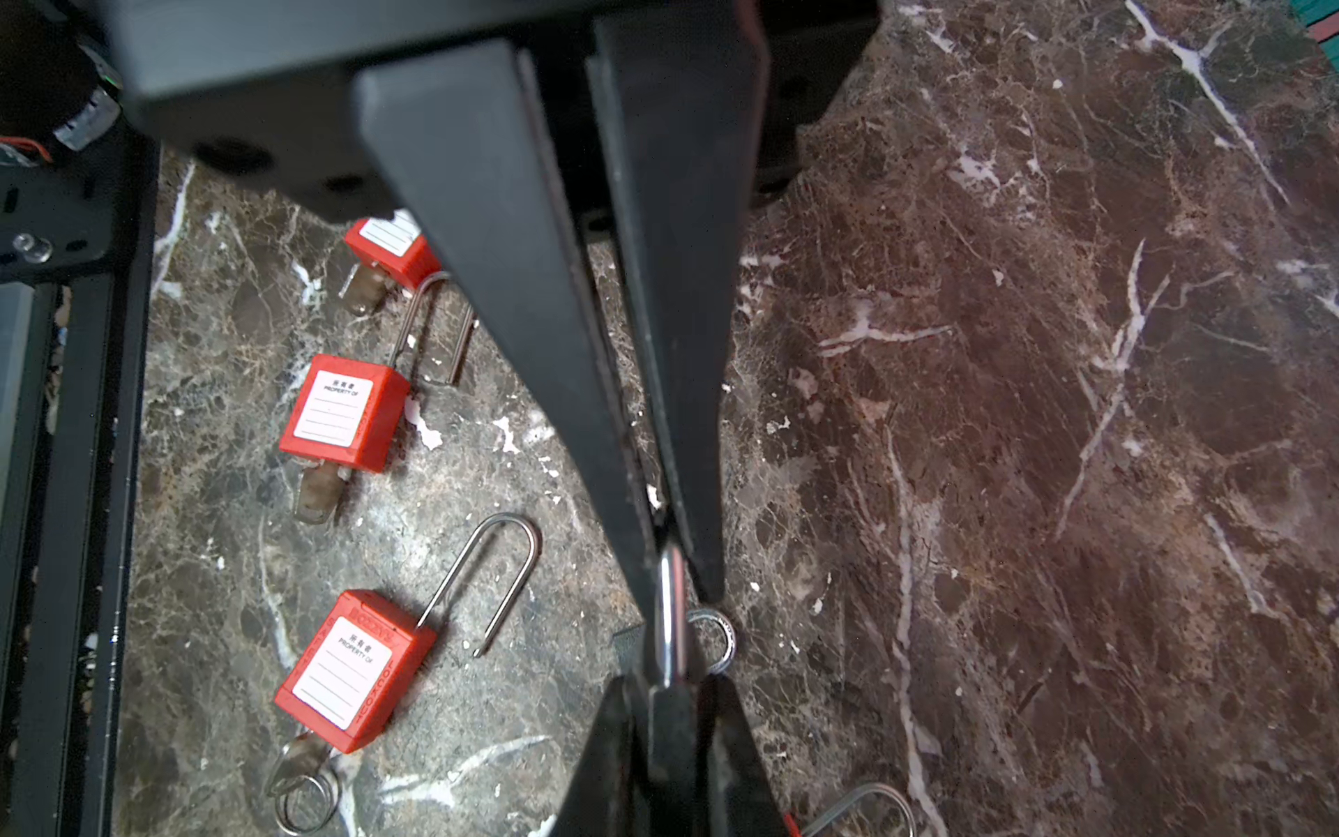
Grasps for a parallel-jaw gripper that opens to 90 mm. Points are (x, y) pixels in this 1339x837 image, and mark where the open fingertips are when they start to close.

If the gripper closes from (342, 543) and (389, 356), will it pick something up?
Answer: Yes

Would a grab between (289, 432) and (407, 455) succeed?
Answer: Yes

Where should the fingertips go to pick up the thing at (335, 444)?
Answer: [[319, 544], [373, 353]]

